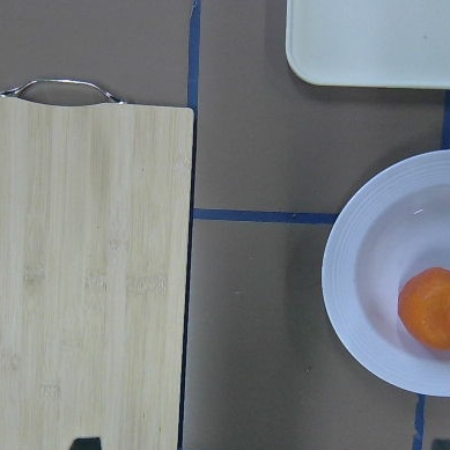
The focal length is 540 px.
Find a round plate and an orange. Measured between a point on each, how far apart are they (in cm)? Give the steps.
Round plate: pixel (447, 208), depth ≈ 48.6 cm
Orange: pixel (444, 309), depth ≈ 46.9 cm
Offset across the image ≈ 9.1 cm
Depth offset = 48.6 - 46.9 = 1.7 cm
Distance = √(offset across the image² + depth offset²) = √(9.1² + 1.7²) = 9.3 cm
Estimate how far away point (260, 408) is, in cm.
53.0
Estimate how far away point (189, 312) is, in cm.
51.7
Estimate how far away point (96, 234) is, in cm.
49.9
